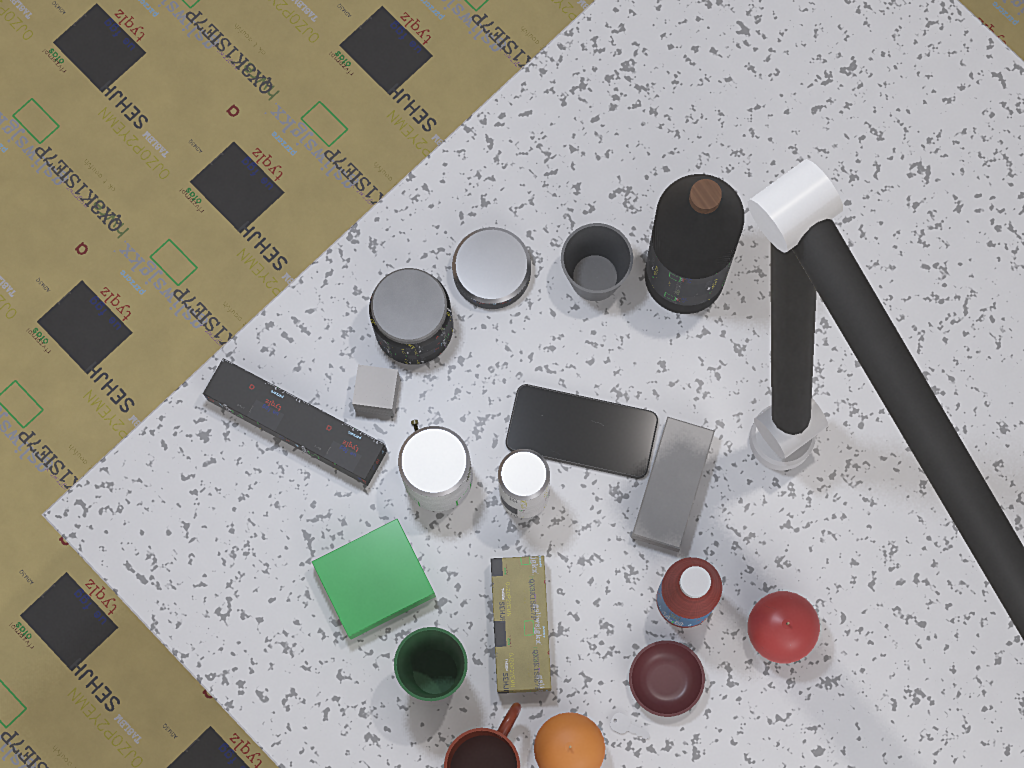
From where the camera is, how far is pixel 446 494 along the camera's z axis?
231.8 cm

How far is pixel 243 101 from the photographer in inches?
127.99

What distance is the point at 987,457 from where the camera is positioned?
2.427 metres

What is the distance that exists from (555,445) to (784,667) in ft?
1.103

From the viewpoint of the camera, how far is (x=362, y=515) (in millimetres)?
2421

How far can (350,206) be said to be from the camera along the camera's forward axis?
126.69 inches

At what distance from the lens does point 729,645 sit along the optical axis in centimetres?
239.0

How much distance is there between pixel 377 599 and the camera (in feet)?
7.770

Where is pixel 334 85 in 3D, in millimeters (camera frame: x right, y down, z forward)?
(-254, -428, 3254)

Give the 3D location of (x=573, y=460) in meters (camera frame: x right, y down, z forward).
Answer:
(0.066, 0.082, 2.423)

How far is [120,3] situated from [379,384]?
1.119m

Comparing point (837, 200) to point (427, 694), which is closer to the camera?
point (837, 200)

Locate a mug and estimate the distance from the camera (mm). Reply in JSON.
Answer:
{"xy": [485, 746], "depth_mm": 2367}

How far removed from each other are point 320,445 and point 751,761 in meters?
0.559

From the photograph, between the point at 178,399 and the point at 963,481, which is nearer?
the point at 963,481

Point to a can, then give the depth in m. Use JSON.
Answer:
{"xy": [491, 268], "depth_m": 2.438}

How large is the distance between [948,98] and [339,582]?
85.5 cm

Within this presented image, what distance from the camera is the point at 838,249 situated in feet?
5.936

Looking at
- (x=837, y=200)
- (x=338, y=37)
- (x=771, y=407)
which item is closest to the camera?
(x=837, y=200)
